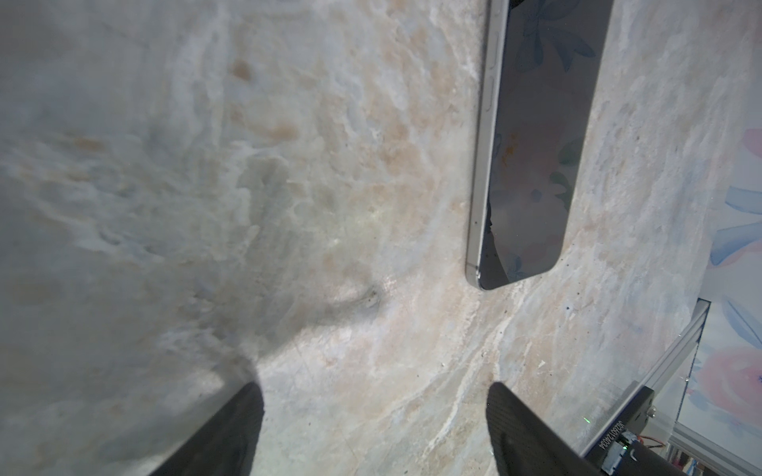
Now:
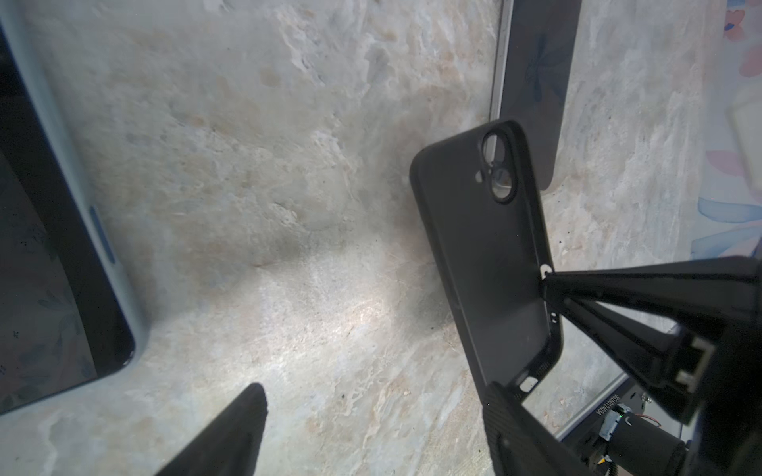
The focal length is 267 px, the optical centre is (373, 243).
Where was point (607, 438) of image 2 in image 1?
[610, 472]
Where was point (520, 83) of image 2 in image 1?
[518, 146]
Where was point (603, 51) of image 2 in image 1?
[637, 50]
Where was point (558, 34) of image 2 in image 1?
[577, 54]
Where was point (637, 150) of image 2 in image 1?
[666, 166]
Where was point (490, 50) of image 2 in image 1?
[470, 99]
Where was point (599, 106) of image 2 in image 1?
[625, 128]
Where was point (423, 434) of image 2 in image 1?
out of view
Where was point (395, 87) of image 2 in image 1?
[307, 212]
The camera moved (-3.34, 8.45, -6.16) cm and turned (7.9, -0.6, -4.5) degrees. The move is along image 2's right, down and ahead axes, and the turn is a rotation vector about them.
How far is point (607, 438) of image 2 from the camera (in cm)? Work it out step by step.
Match in image 1: (610, 472)
Lens distortion: small, but non-square pixels can throw off triangulation
Estimated depth: about 33.0 cm
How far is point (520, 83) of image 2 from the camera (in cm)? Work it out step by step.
Match in image 1: (518, 146)
Lens distortion: small, but non-square pixels can throw off triangulation
Estimated depth: about 18.3 cm
